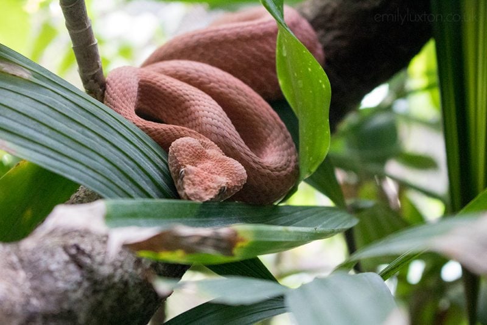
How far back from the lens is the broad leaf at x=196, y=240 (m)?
roughly 0.255m

